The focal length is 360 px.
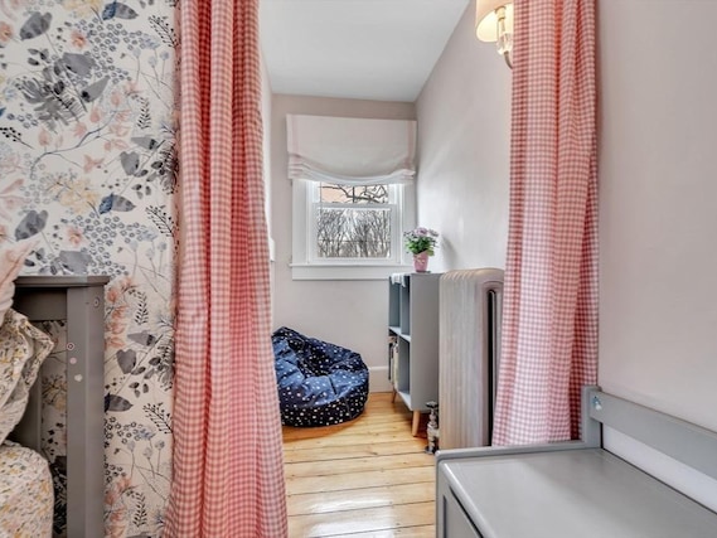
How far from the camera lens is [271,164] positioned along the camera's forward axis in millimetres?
2831

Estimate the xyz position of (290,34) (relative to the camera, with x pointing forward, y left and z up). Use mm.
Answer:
(2159, 397, 1381)

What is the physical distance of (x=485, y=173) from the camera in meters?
1.67

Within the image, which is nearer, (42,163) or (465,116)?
(42,163)

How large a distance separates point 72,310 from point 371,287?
2.29 m

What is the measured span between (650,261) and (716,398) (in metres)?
0.28

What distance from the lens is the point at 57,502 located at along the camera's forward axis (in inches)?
32.8

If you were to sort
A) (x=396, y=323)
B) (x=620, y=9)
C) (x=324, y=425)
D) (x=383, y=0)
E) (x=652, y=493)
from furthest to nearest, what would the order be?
1. (x=396, y=323)
2. (x=324, y=425)
3. (x=383, y=0)
4. (x=620, y=9)
5. (x=652, y=493)

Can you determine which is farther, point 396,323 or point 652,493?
point 396,323

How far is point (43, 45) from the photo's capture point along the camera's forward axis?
0.84 m

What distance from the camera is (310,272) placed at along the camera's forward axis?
2.88m

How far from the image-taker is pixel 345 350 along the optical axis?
2.76 metres

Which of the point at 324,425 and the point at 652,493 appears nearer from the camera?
the point at 652,493

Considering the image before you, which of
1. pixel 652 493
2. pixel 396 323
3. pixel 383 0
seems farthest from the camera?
pixel 396 323

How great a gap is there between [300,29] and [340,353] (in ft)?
6.95

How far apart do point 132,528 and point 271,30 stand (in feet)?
7.72

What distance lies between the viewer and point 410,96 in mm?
2884

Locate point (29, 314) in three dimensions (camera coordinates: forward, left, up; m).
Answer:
(0.77, 0.67, -0.09)

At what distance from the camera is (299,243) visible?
114 inches

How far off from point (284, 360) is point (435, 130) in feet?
6.13

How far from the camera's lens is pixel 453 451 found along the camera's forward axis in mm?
816

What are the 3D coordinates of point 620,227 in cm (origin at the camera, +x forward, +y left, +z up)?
(82, -61, 10)

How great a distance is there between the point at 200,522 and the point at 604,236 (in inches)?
45.2
